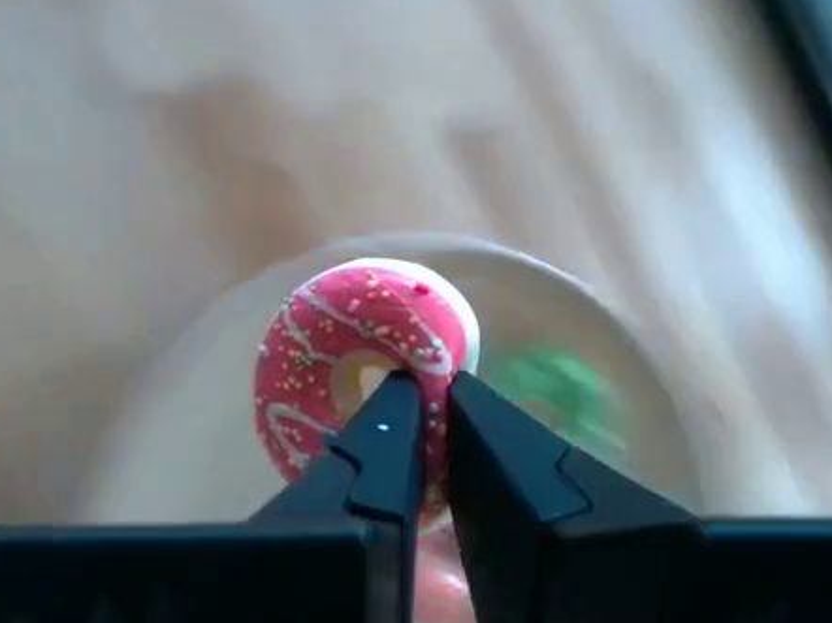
(1) Can you tell me whether the pink donut at 339,356 or the white plate at 174,443 is farther from the gripper's fingertips?
Solution: white plate
(2) Should the gripper move right or left so that it ends up farther from the small green donut at 561,386?
Solution: left
(3) Would carrying the small green donut at 561,386 to the pink donut at 339,356 move it farther from the camera or closer to the camera?
Solution: closer
